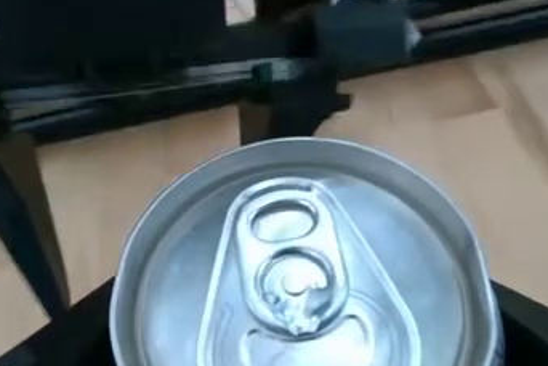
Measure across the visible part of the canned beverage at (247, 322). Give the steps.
Physical span ≈ 5.8 cm
Opposite edges: (111, 322), (499, 322)
Apparent span = 499 − 111 = 388 px
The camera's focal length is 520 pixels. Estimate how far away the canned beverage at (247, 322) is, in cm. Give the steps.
Depth = focal length × physical span / apparent span = 520 × 5.8 / 388 = 7.8 cm
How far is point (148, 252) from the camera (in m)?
0.090
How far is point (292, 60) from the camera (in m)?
0.172
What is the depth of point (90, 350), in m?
0.078
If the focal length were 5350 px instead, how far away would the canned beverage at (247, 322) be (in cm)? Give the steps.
Depth = focal length × physical span / apparent span = 5350 × 5.8 / 388 = 80.0 cm
